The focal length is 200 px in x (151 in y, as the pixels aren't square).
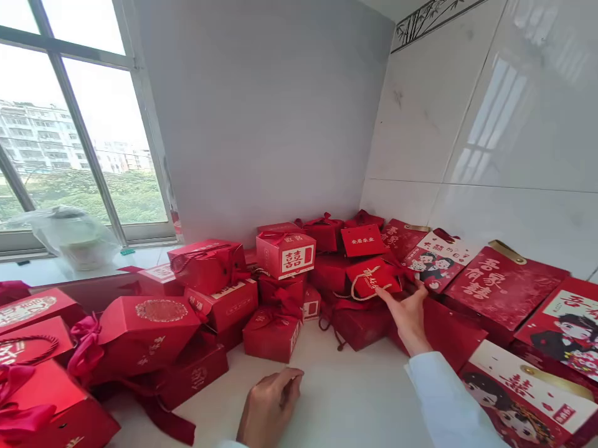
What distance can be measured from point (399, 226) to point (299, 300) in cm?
35.4

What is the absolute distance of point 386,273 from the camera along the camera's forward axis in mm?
389

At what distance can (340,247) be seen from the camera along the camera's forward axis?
19.85 inches

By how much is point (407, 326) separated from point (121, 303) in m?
0.434

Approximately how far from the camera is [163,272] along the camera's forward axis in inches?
16.37

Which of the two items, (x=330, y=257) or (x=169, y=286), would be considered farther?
(x=330, y=257)

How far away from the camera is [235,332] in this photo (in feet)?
1.316

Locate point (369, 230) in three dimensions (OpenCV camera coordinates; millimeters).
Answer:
(171, 21, 464)

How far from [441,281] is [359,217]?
1.081ft

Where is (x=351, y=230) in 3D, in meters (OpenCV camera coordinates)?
(0.130, 0.022, 0.481)

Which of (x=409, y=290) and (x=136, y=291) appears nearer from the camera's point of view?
(x=409, y=290)

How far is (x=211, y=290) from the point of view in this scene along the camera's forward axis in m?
0.366

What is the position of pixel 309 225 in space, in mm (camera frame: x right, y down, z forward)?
(29, 6, 534)

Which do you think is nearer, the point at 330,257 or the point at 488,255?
the point at 488,255

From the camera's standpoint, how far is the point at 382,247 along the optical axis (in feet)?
1.477

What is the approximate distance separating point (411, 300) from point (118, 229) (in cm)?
73.3

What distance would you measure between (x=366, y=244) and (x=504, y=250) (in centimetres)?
24.8

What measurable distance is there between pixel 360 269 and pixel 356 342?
19.7 cm

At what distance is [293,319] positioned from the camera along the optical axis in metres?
0.388

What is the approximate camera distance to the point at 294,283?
1.287ft

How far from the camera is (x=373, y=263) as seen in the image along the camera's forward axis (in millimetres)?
410
